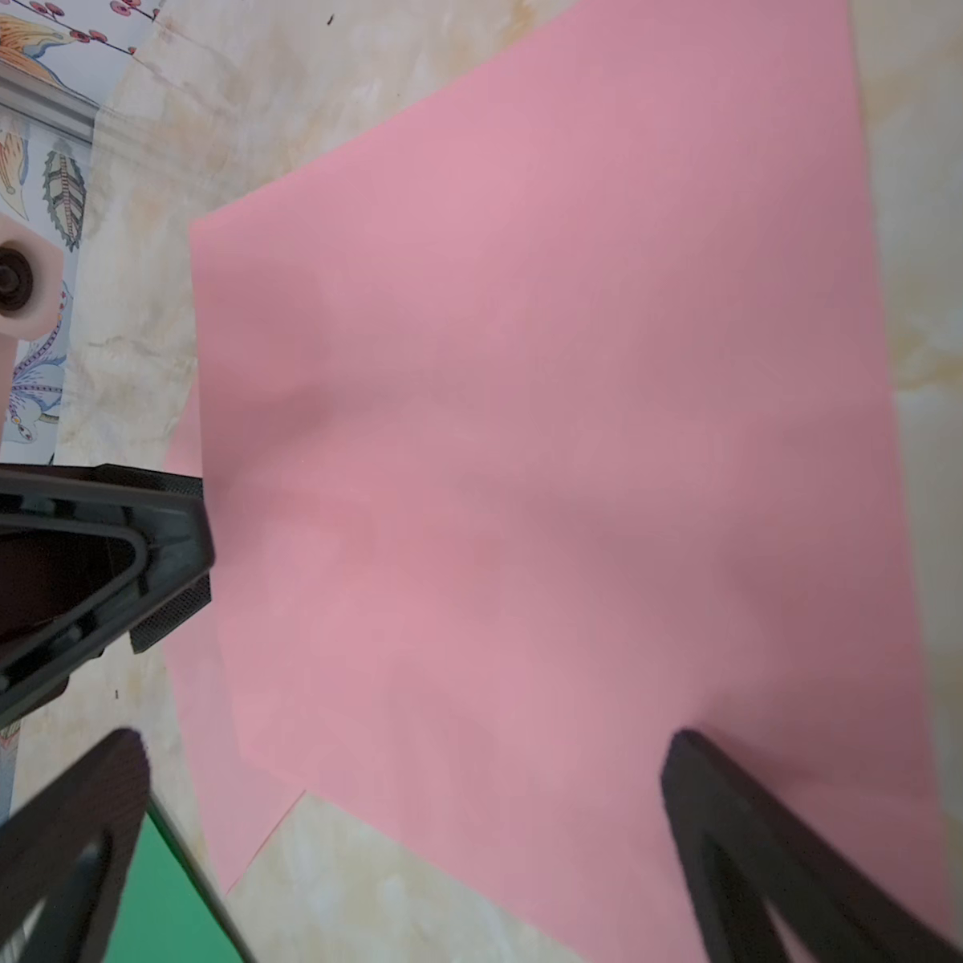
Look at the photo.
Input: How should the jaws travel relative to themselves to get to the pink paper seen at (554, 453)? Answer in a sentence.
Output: Move the gripper 3.2 cm right, 3.6 cm up and 4.6 cm forward.
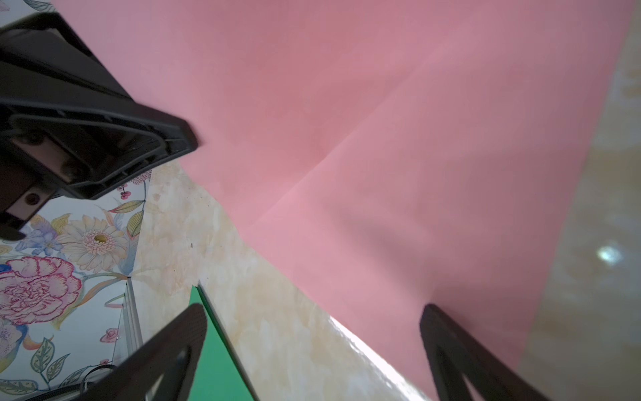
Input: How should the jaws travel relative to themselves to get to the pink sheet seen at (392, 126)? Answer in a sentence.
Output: Move the gripper 3.6 cm right, 6.7 cm up and 4.3 cm forward.
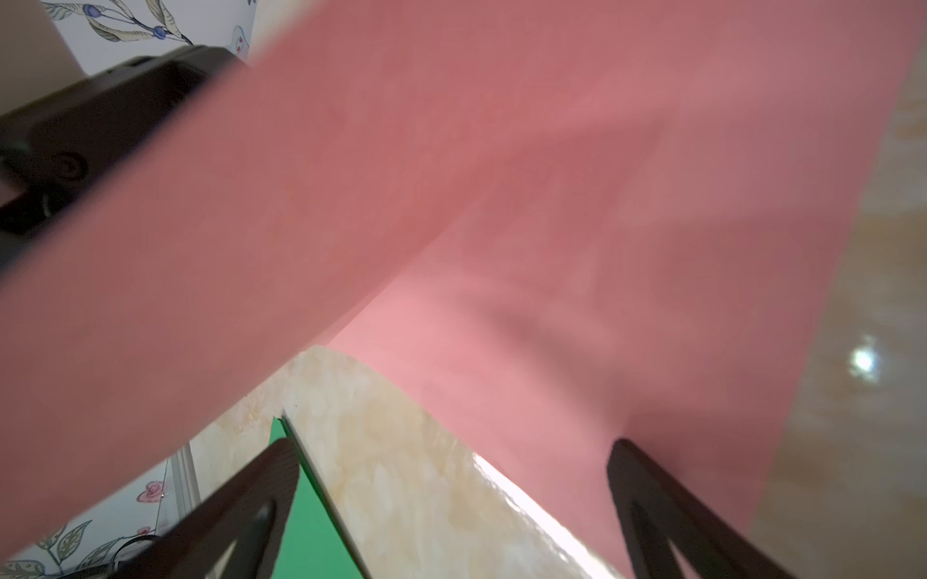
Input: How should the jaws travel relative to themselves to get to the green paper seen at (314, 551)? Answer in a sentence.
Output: Move the gripper 8.7 cm left, 14.3 cm down and 4.5 cm forward.
